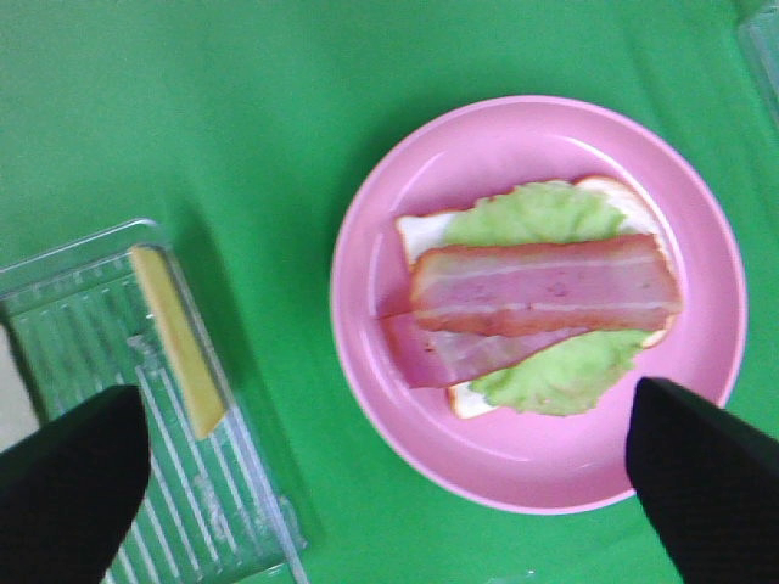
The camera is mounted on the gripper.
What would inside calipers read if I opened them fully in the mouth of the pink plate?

199 mm

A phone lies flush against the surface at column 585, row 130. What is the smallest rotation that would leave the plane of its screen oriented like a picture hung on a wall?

36°

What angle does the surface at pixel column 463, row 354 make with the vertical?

79°

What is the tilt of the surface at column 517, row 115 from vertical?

33°

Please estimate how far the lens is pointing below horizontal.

85°

